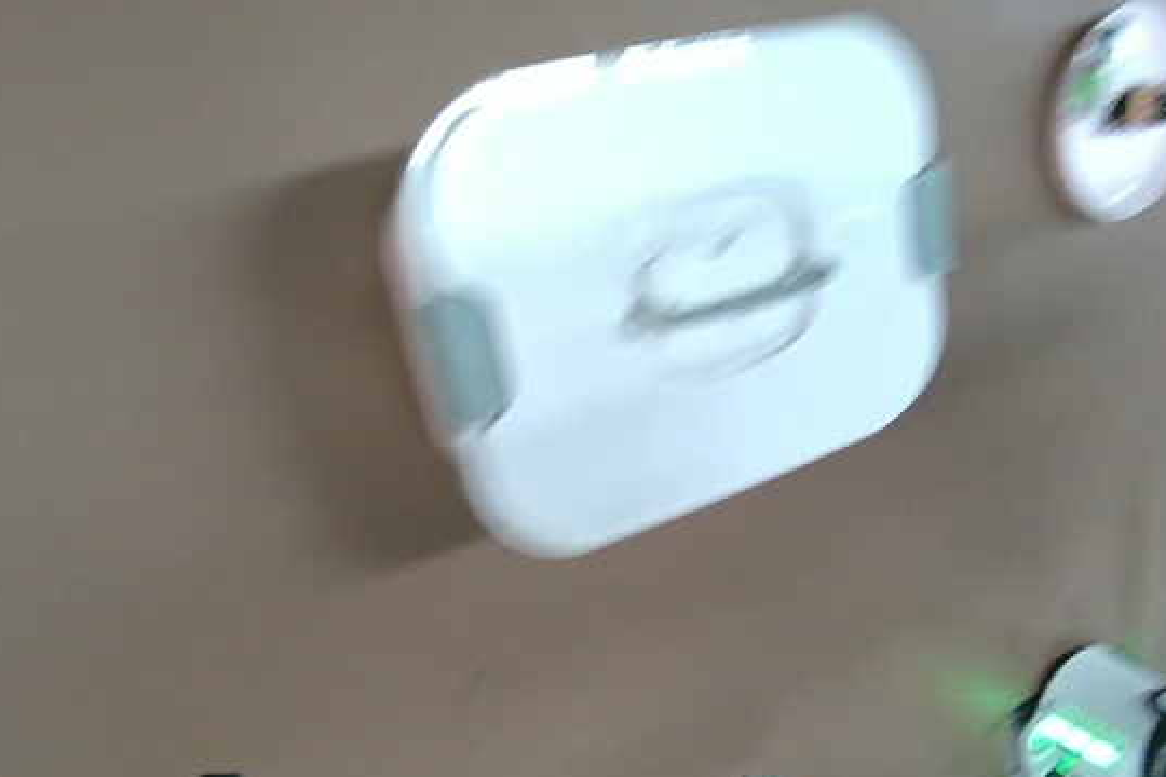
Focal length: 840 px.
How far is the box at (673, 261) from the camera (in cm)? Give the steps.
Real span ≈ 24.2 cm
Edges: (631, 48), (721, 496)
Span in the image = √((721 - 631)² + (496 - 48)²) = 457 px
Distance = focal length · real span / span in the image = 840 · 24.2 / 457 = 44.5 cm
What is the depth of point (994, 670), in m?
0.888
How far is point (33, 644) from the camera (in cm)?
48.8
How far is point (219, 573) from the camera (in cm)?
52.5
